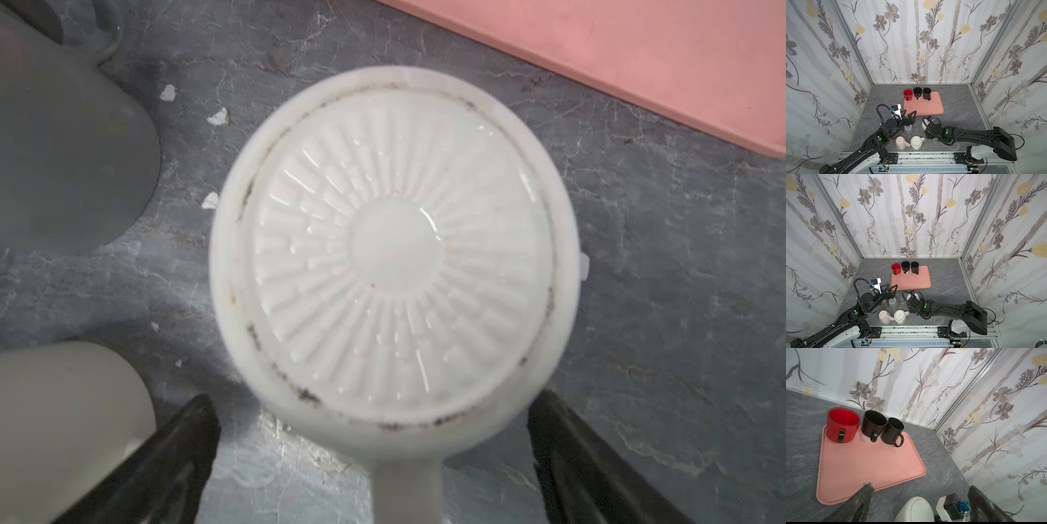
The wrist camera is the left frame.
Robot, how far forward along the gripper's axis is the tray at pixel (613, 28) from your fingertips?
0.141 meters
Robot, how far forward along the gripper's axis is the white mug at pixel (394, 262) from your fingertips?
0.006 meters
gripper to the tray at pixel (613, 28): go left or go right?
Right
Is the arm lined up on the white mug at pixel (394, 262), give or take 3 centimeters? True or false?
False
